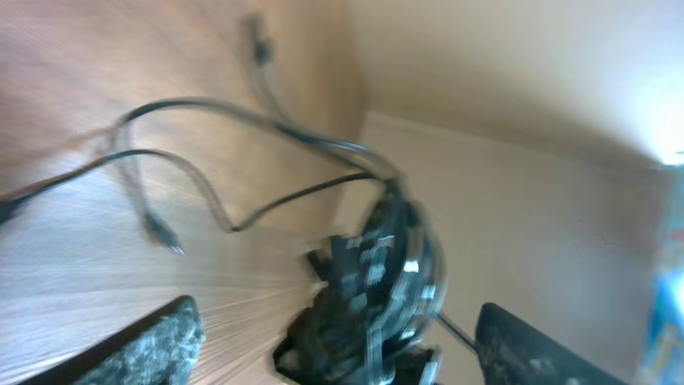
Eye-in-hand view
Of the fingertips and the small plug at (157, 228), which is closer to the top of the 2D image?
The small plug at (157, 228).
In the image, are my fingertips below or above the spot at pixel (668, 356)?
Above.
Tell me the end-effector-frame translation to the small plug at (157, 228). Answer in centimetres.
Left by 16.4 centimetres; down by 9.1 centimetres; forward by 19.1 centimetres.
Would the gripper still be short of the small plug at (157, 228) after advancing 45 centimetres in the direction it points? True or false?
False.
